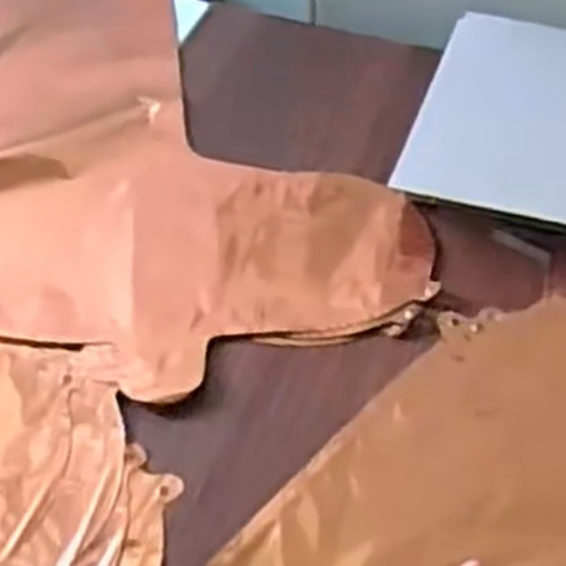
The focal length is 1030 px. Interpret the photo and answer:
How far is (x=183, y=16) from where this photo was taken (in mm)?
712

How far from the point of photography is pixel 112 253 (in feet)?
1.82

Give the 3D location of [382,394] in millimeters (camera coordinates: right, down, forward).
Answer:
(48, 53, 489)

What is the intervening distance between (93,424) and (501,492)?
18.7 centimetres

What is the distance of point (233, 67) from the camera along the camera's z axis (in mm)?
665

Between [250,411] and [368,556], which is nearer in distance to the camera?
[368,556]

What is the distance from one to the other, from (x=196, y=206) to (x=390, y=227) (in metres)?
0.11

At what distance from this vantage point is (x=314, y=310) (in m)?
0.52

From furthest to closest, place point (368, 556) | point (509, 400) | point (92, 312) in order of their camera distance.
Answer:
point (92, 312) > point (509, 400) > point (368, 556)

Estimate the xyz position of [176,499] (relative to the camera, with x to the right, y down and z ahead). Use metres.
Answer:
(-0.046, 0.094, 0.453)

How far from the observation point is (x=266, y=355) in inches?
19.95

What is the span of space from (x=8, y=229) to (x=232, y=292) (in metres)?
0.13

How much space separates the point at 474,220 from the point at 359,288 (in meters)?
0.08

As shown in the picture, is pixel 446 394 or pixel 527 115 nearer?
pixel 446 394

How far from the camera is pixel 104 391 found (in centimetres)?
48.7

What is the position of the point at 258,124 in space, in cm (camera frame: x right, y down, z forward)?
(-1.4, -9.5, 62.6)

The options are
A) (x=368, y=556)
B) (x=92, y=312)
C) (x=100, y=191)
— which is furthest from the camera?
(x=100, y=191)

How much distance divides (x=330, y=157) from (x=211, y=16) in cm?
16.5

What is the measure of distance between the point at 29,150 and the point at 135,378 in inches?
7.56

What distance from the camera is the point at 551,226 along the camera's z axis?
542 millimetres

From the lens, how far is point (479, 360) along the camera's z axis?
0.50 metres

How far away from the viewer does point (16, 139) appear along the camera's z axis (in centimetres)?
62.2
